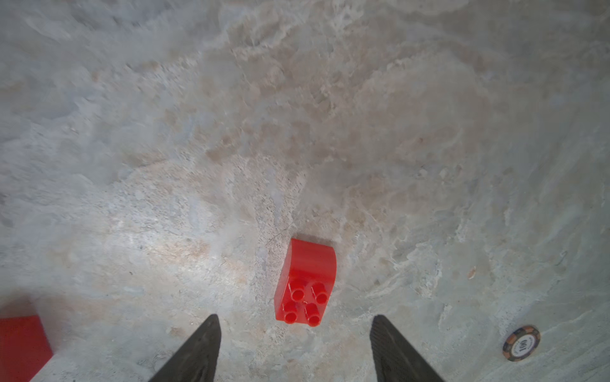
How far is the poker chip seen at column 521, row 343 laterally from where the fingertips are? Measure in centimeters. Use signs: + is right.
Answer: +23
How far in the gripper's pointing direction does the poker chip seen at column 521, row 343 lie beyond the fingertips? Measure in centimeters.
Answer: 8
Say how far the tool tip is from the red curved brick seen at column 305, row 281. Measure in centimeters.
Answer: 4
